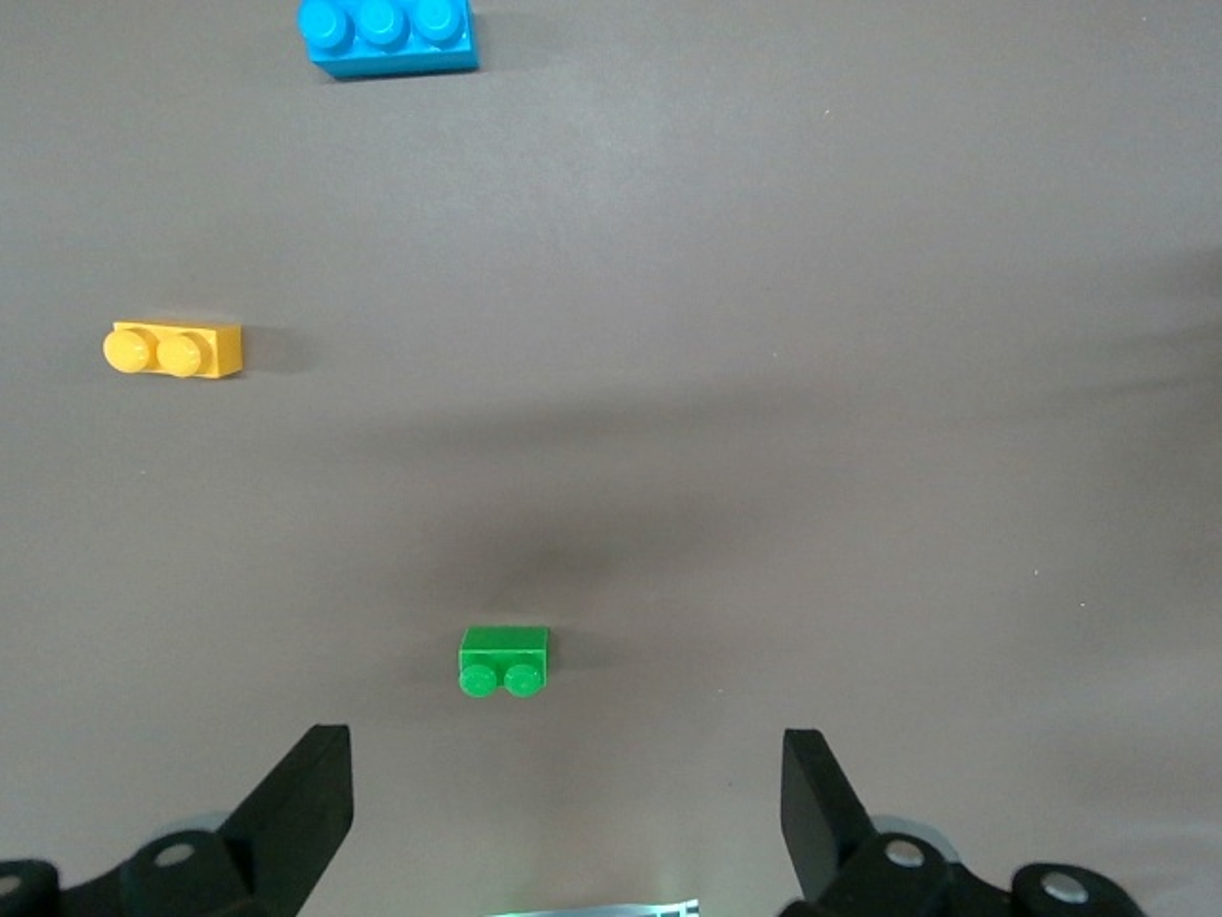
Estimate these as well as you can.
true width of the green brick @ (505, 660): 65 millimeters
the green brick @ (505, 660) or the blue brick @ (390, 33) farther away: the green brick
